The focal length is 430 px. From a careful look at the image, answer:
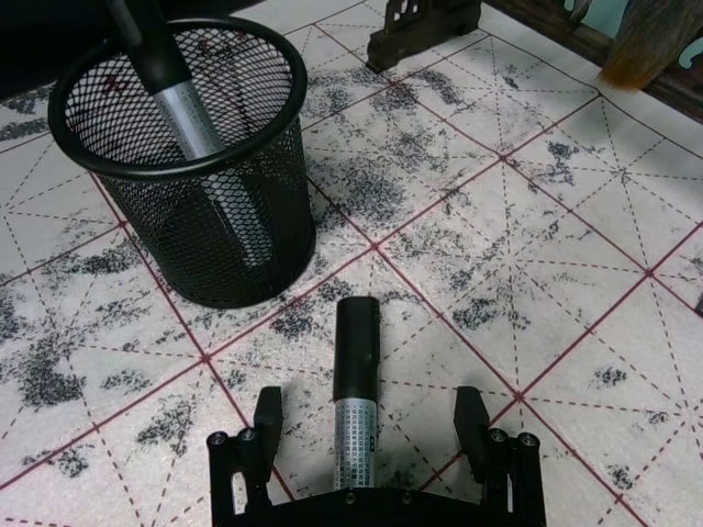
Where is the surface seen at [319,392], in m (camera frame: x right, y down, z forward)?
(-0.015, 0.056, 0.188)

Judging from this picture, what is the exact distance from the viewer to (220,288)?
19.3 cm

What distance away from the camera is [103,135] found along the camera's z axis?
6.80 inches

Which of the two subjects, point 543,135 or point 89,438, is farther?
point 543,135

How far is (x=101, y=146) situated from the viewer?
0.549ft

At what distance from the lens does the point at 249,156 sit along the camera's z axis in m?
0.135

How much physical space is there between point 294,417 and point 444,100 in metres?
0.221

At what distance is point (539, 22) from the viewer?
0.241 meters

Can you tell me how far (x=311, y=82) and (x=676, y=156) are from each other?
0.237m

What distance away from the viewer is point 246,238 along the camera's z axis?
0.171 meters

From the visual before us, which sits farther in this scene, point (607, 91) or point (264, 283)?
point (607, 91)

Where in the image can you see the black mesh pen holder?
[224,232]

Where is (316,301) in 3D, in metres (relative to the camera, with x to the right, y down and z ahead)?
(-0.018, 0.018, 0.211)

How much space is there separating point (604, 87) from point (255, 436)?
1.025 ft

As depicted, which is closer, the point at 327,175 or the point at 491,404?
the point at 491,404

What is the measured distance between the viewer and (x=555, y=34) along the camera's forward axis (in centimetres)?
23.7

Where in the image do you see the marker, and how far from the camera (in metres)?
[356,407], 0.169 metres

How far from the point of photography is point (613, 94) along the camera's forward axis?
0.289 m

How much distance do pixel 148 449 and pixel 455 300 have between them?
0.150 metres
